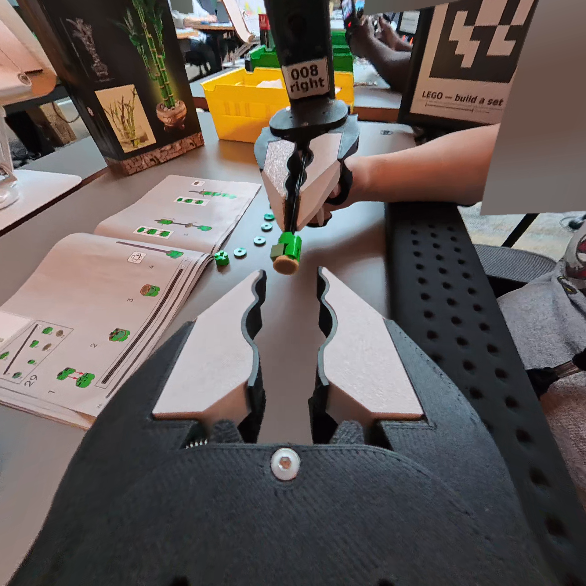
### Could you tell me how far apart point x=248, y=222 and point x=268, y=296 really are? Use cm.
Somewhere around 14.4 centimetres.

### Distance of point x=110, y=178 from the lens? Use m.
0.440 metres.

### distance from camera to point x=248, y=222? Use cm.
Looks like 35.2 centimetres.

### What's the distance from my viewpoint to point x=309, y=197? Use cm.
That's 16.9 centimetres.

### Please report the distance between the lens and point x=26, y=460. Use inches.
It's 6.5 inches away.

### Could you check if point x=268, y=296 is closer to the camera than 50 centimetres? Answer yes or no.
yes

